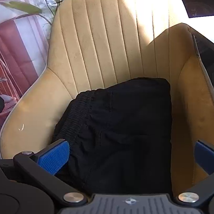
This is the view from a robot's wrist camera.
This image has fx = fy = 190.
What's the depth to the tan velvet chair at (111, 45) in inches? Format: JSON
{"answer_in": 22.9}
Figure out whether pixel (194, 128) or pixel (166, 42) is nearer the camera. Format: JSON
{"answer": "pixel (194, 128)"}
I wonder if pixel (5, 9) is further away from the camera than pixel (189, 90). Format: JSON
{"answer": true}
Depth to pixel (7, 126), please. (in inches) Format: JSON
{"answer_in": 19.4}
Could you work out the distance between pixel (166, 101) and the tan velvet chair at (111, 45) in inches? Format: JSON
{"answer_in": 9.4}
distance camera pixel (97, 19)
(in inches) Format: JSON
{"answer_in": 22.0}
